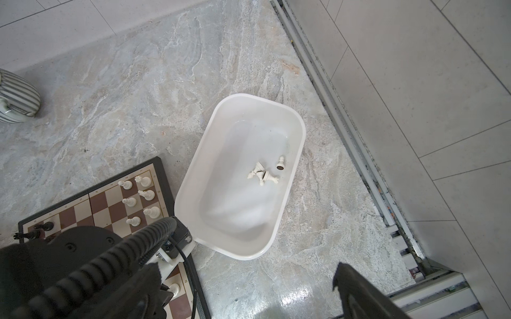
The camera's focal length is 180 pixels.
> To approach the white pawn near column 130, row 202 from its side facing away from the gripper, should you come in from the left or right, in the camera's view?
left
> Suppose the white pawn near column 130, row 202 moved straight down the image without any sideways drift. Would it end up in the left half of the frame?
yes
